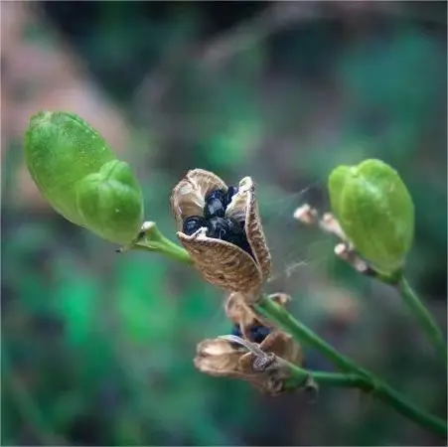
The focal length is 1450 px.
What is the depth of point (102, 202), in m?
0.236
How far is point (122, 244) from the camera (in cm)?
24.6
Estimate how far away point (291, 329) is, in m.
0.261
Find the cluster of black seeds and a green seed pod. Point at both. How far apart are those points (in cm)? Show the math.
Cluster of black seeds: at (219, 220), depth ~ 23.9 cm
Green seed pod: at (83, 176), depth ~ 24.0 cm
Gap across the image ~ 2.4 cm
Depth gap = 24.0 - 23.9 = 0.1 cm
Straight-line distance = sqrt(gap across the image**2 + depth gap**2) = sqrt(2.4**2 + 0.1**2) = 2.4 cm
